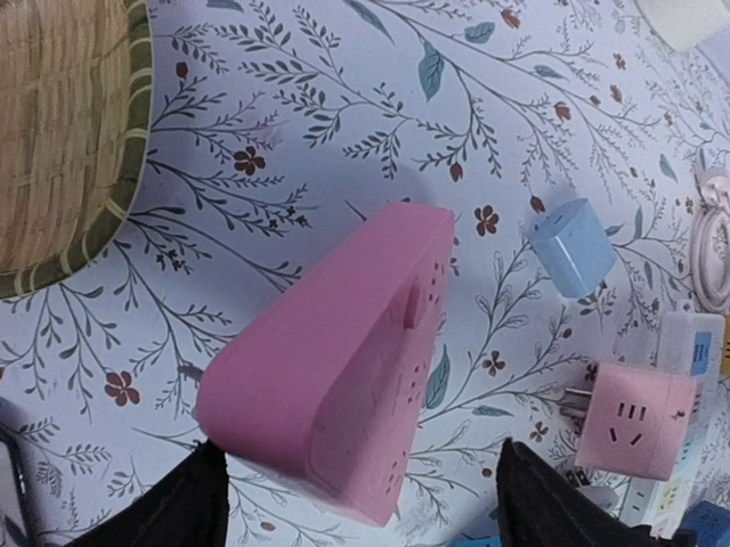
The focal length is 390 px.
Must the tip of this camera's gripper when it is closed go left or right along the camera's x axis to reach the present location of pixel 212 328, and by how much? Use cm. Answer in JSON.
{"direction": "left", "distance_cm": 6.9}

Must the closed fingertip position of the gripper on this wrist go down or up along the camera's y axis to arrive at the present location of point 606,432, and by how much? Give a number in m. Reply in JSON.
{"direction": "down", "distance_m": 0.036}

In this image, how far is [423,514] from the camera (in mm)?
192

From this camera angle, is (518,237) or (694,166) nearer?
(518,237)

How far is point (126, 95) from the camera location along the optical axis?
0.14 meters

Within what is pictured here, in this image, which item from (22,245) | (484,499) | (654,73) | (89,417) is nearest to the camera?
(22,245)

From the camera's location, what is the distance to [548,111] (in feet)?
0.72

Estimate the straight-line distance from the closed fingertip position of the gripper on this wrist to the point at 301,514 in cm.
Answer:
11.8

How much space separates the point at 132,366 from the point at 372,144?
0.529 feet

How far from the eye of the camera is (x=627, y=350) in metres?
0.23

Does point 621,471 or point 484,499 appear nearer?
point 621,471

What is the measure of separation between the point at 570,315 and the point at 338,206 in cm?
15.8

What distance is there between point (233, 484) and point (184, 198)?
14.3 centimetres

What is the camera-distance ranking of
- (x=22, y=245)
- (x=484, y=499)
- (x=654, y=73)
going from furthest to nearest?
(x=654, y=73), (x=484, y=499), (x=22, y=245)

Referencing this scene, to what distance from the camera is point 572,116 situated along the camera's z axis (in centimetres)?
22.6

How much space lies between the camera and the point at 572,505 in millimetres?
59

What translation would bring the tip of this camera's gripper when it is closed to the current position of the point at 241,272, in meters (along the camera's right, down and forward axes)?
(-0.056, -0.050, 0.080)

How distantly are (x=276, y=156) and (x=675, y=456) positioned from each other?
259 millimetres

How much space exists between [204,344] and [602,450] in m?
0.21

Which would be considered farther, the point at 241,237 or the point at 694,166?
the point at 694,166

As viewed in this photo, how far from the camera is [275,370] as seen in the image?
0.08 metres

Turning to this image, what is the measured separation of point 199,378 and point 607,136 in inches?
11.93

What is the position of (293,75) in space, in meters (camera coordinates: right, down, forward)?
(-0.035, -0.099, 0.181)

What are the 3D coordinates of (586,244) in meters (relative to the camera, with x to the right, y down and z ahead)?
(0.125, -0.013, 0.191)

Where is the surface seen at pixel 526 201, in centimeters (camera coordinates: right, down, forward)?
(9.6, -4.0, 21.2)

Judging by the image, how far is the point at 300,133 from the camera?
0.18 meters

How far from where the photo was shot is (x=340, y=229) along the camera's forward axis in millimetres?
185
